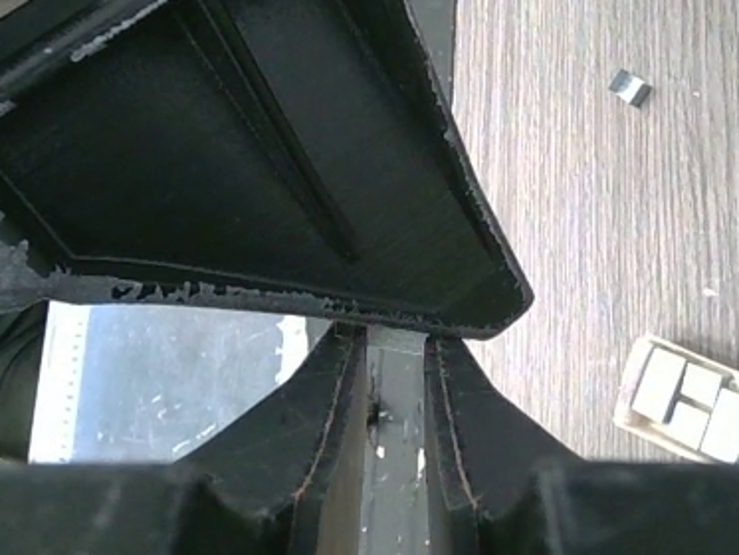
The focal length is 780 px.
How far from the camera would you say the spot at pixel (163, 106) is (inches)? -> 4.2
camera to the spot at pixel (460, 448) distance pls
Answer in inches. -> 3.4
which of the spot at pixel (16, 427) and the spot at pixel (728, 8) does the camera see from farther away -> spot at pixel (16, 427)
